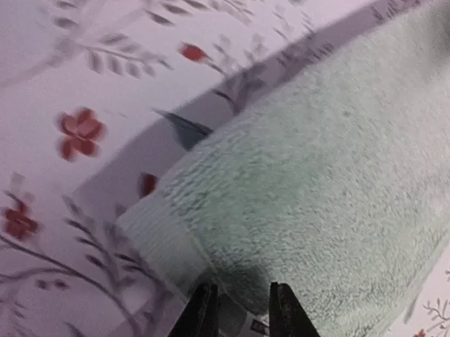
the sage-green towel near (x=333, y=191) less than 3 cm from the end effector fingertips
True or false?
False.
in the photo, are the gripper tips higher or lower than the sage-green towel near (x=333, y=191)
Lower.
